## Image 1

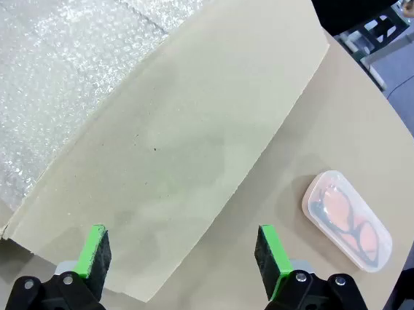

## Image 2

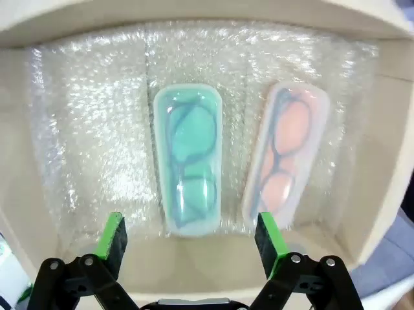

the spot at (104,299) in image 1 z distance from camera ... 21.2 cm.
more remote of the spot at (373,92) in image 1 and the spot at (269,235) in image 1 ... The spot at (373,92) in image 1.
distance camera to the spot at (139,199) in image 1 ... 16.8 cm.
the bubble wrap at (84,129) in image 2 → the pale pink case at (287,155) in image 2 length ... 20.7 cm.
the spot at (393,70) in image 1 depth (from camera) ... 164.6 cm.
